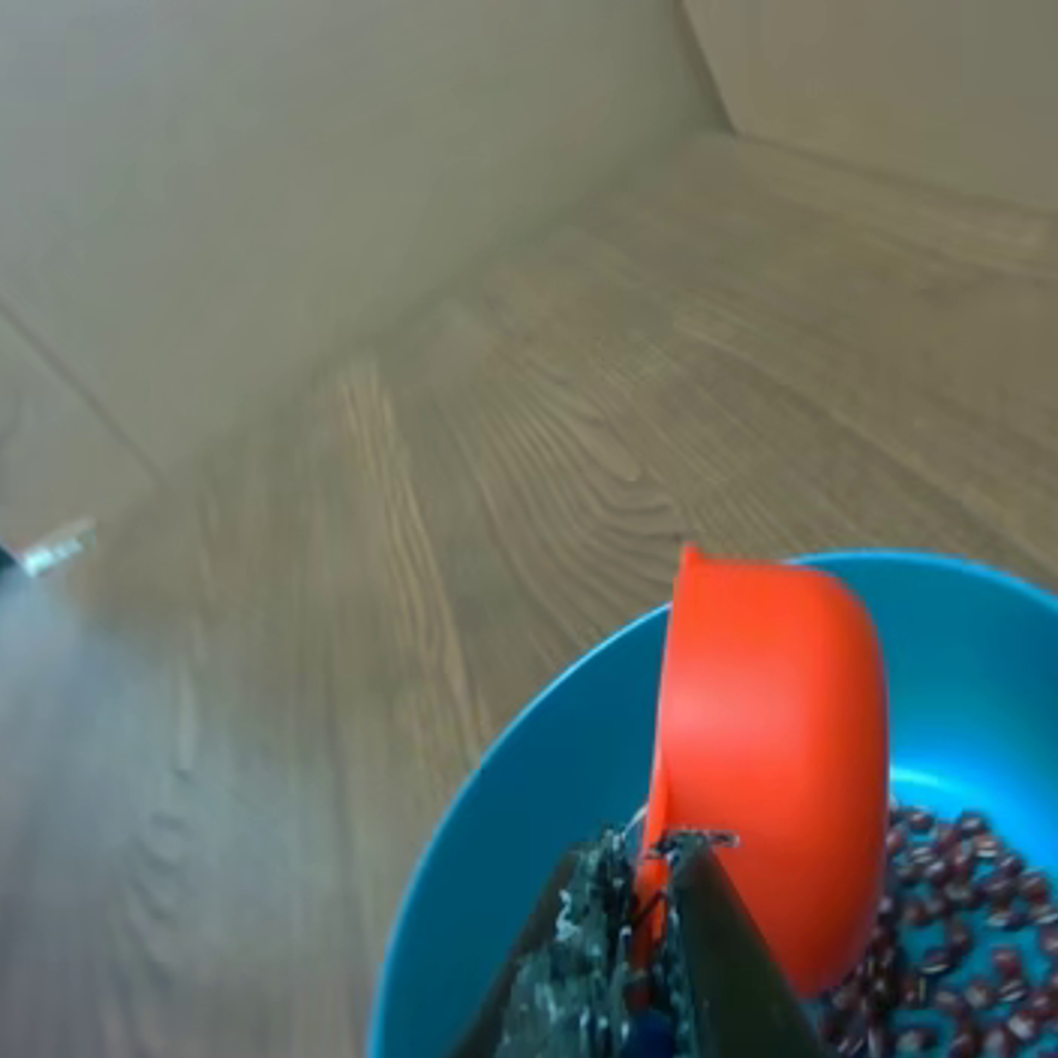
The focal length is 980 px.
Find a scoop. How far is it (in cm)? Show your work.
Position in the image: (770, 737)
Edge pixels: (655, 759), (885, 785)
Apparent span = sqrt((885 - 655)**2 + (785 - 759)**2) = 231 px
Physical span ~ 3.0 cm
Depth = focal length * physical span / apparent span = 980 * 3.0 / 231 = 12.7 cm
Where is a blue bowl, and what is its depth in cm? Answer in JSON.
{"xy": [1038, 731], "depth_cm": 21.9}
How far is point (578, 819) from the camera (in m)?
0.25
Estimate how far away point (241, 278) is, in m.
0.86
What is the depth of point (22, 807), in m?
0.56
